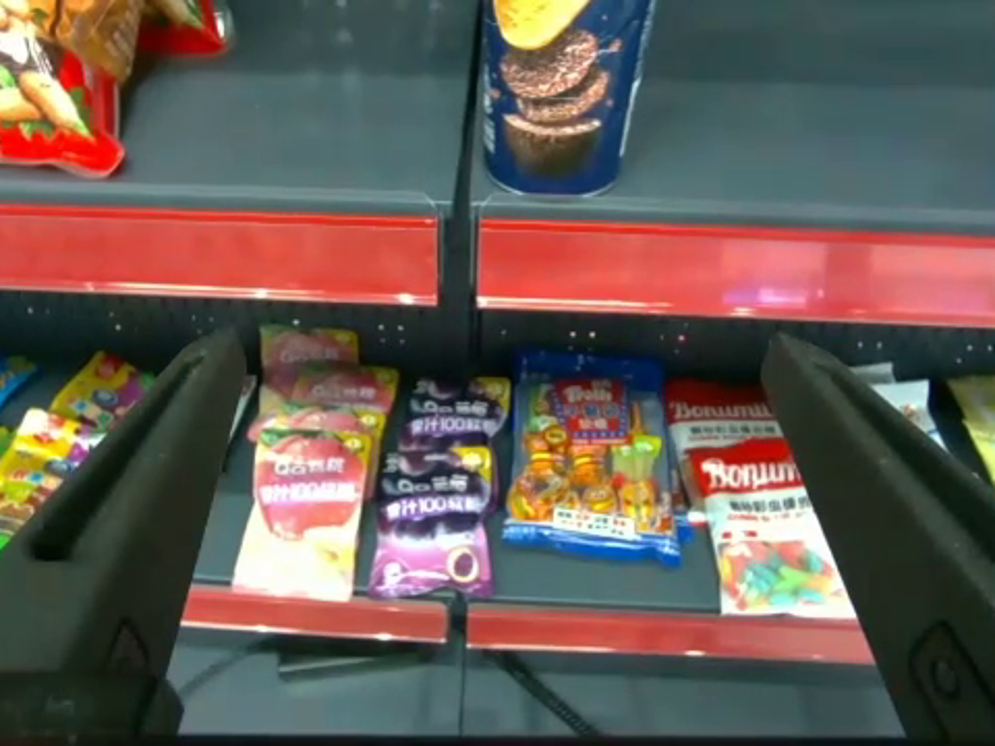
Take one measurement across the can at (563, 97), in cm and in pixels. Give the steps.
Actual span ~ 6.4 cm
Endpoints: (484, 97), (635, 97)
Apparent span = 635 - 484 = 151 px
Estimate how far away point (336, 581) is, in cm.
61.7
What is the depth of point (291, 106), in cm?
37.7
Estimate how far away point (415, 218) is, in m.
0.308
